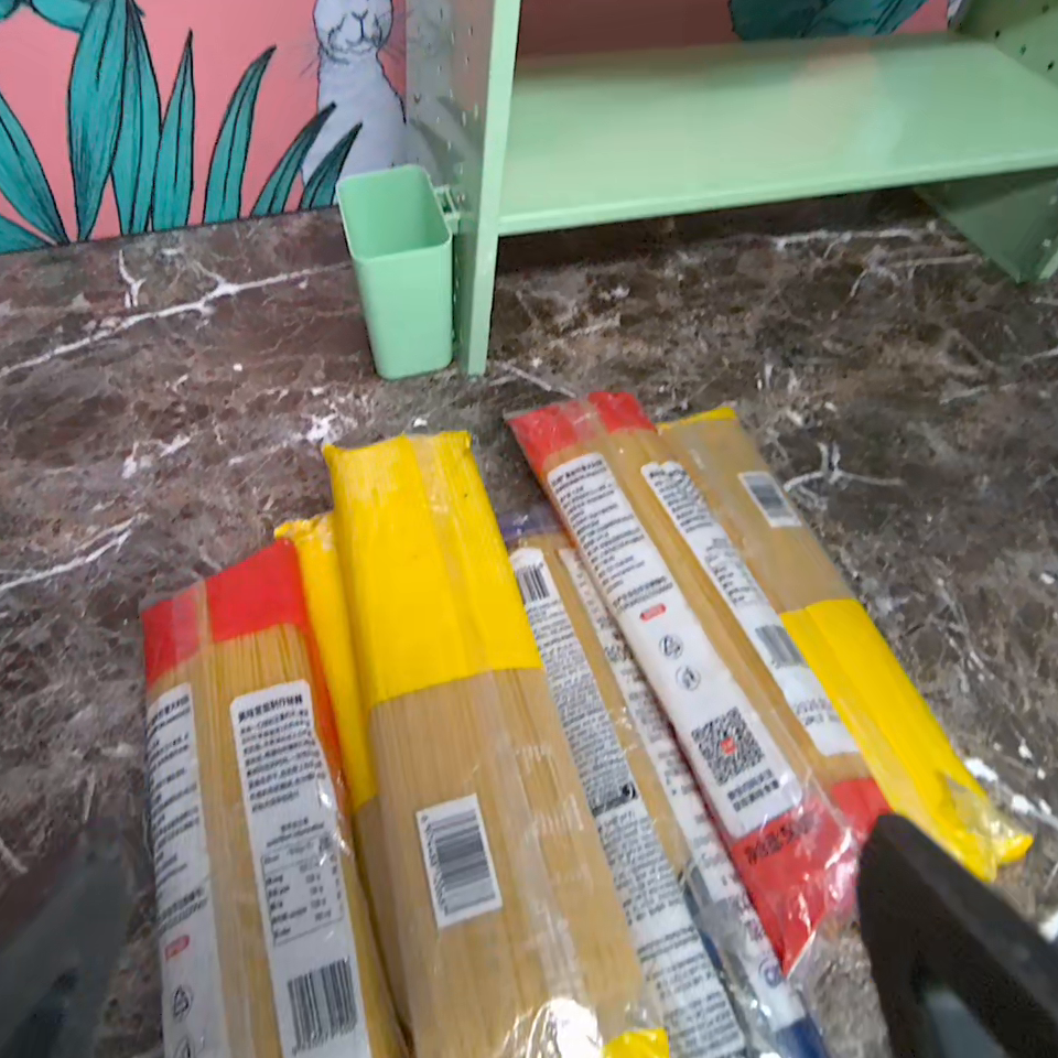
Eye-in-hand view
**what's the camera-frame offset from the white rabbit @ [365, 103] to the small green cup @ [393, 222] (left/right, up/down, forward/back)? Answer in meters.**
0.042 right; 0.134 down; 0.142 back

**Hey, quick question: would the small green cup @ [393, 222] be too wide for the gripper if the fingers open to 0.08 metres? Reply YES or NO.**
NO

